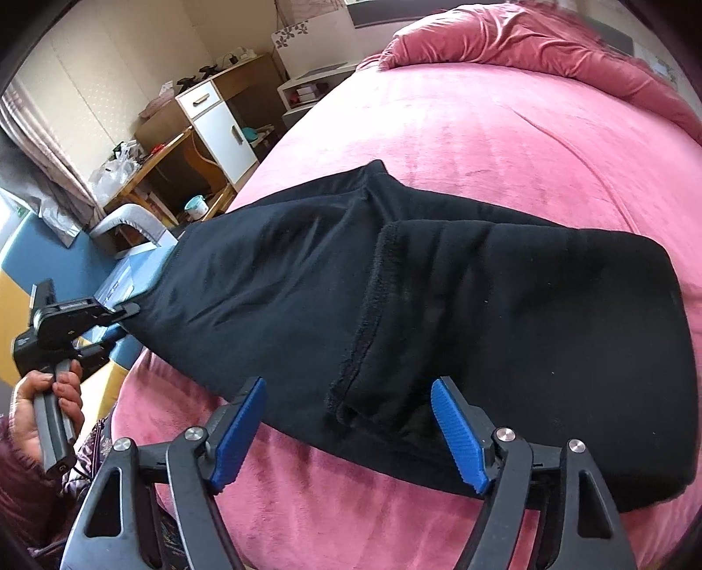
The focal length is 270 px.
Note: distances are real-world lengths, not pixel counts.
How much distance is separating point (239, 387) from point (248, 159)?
5.179 feet

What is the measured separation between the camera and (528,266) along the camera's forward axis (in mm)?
136

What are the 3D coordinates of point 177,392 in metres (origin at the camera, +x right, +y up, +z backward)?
(-0.170, -0.086, -0.218)

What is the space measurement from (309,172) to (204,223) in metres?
0.164

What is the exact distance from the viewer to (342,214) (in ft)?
0.760

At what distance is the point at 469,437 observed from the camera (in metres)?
0.072

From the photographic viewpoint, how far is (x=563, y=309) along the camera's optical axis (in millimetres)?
126

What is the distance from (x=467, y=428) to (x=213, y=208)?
4.462ft

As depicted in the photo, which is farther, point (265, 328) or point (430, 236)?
point (265, 328)

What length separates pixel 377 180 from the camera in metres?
0.216

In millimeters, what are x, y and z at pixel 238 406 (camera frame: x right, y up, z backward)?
(-41, -37, -89)

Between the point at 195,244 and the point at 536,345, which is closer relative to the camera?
the point at 536,345

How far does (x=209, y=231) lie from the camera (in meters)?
0.311

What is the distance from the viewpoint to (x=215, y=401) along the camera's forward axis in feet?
0.668

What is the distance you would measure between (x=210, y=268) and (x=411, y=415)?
24.6 cm

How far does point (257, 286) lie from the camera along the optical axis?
233mm

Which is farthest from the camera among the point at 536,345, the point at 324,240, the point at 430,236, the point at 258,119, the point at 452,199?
the point at 258,119
